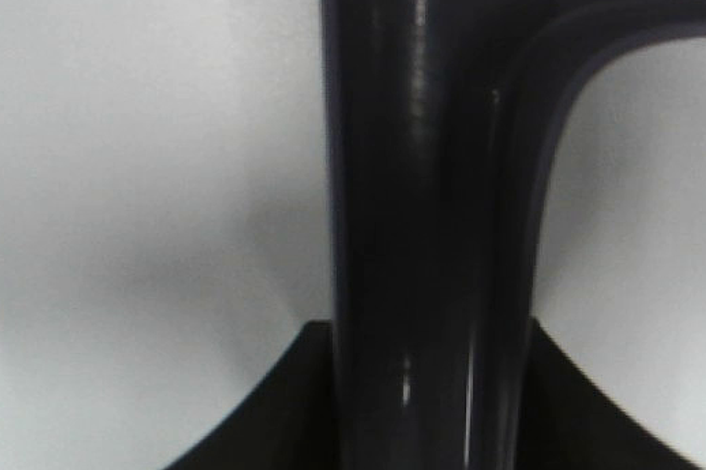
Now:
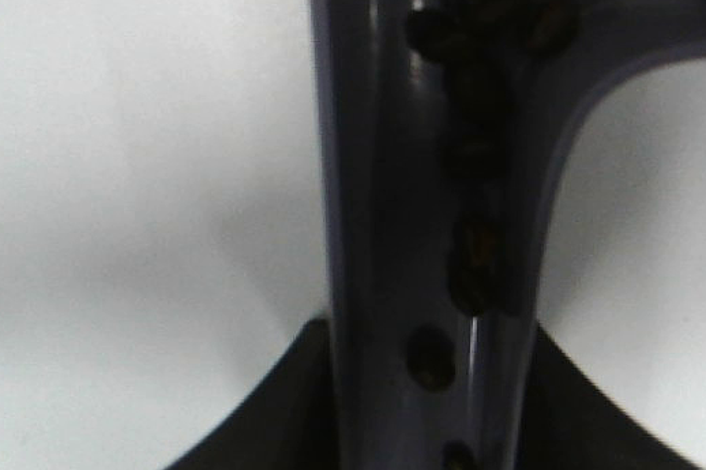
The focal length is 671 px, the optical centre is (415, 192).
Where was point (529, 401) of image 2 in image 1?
on the gripper
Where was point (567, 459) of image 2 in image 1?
on the gripper
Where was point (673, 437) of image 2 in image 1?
out of view
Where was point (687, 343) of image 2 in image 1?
out of view
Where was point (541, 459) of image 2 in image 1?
on the gripper
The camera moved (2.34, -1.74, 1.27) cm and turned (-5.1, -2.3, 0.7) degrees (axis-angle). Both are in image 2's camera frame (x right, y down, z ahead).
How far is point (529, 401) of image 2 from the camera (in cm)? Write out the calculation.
Match in image 1: it moves with the camera, so can't triangulate
Depth by eye ≈ 9.6 cm
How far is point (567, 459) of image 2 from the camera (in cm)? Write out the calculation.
Match in image 1: it moves with the camera, so can't triangulate
Depth by eye ≈ 7.8 cm
